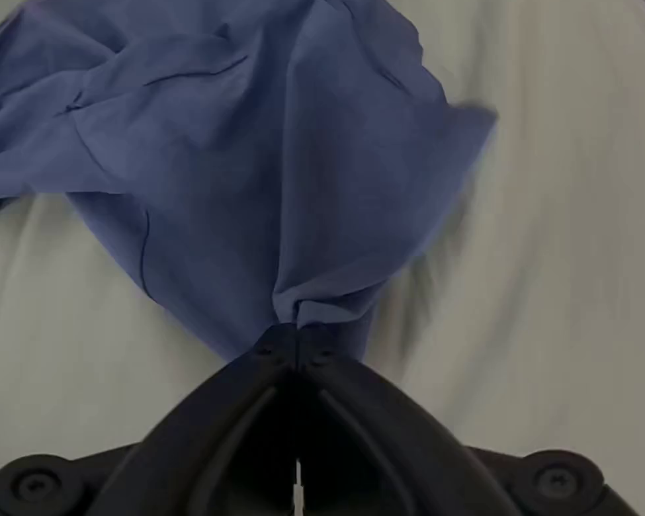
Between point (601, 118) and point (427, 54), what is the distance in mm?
89

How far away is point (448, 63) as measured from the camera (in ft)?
0.50

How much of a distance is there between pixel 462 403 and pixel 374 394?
65 millimetres

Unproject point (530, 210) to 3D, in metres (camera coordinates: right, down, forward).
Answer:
(0.083, -0.015, 0.136)

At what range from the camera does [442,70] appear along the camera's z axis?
0.15 meters

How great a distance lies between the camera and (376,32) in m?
0.16

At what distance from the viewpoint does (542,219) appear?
0.13 metres

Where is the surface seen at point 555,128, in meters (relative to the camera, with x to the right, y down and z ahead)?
(0.102, -0.050, 0.136)

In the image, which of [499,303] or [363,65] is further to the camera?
[363,65]

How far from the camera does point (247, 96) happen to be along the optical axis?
0.16 meters

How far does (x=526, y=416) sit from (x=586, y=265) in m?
0.06

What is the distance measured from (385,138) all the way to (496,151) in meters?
0.05

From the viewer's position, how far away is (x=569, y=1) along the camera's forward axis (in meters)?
0.15

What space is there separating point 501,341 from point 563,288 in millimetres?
31

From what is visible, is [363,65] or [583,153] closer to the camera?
[583,153]

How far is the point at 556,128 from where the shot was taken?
13.6cm

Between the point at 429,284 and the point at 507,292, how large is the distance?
0.03 m

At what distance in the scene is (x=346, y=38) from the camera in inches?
6.20

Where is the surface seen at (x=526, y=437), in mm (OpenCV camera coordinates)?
(73, 68, 117)

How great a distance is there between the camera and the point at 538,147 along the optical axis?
0.450 feet

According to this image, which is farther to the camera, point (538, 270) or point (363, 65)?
point (363, 65)
